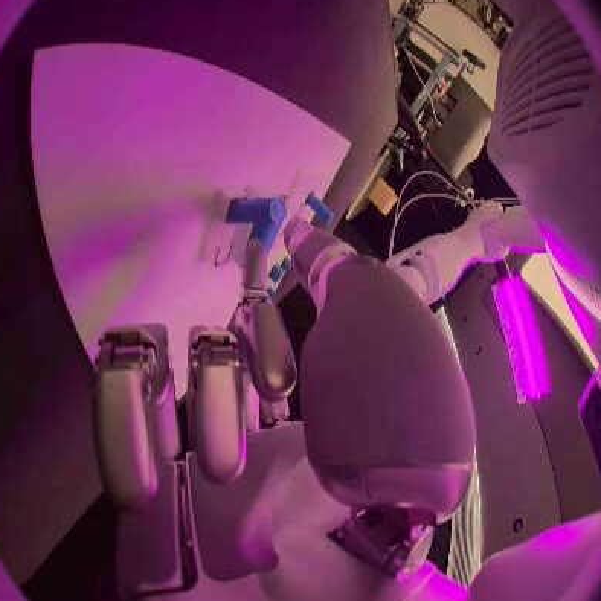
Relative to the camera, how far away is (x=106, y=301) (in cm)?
9.1

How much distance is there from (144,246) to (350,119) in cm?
28.9

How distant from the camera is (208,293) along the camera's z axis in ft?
0.690

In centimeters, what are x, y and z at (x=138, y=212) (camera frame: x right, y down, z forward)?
(-8.7, -3.9, 8.6)

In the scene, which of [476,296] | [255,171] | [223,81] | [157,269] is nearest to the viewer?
[223,81]

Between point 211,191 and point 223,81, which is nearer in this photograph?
point 223,81

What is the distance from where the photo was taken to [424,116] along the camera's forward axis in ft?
3.407

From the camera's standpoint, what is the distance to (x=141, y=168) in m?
0.074

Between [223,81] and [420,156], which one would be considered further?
[420,156]

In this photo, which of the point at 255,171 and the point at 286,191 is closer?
the point at 255,171

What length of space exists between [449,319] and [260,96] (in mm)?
3305

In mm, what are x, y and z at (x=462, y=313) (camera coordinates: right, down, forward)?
(2254, 132, 2346)

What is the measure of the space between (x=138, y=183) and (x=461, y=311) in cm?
329.0

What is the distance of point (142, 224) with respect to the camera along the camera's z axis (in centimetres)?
9.3

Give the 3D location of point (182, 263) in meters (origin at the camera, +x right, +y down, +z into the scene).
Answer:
(-0.093, -0.024, 0.145)

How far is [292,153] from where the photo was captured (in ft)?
0.610

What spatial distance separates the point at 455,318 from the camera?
2451 millimetres

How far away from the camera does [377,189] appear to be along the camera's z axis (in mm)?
2023

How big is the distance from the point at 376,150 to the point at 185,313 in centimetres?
60.9

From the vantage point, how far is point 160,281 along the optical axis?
13.2 cm

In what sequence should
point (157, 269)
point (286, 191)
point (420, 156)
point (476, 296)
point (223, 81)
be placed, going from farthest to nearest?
point (476, 296), point (420, 156), point (286, 191), point (157, 269), point (223, 81)

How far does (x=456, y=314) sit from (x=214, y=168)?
326.1 cm

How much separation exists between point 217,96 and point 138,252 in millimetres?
86
